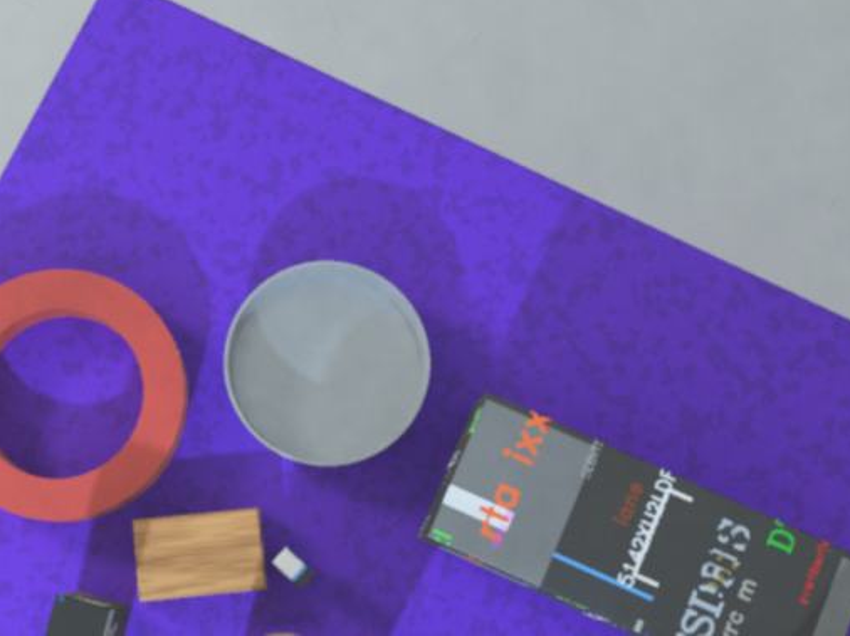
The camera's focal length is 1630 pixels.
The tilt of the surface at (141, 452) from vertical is 90°.
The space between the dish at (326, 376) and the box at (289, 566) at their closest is 4 cm.
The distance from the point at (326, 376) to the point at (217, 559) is 10 cm.
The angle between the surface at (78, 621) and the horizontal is 0°.
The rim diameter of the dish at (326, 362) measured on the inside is 9 cm.
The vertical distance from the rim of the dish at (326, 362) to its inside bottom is 2 cm.
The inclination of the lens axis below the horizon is 81°.
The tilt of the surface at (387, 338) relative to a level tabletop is 0°.
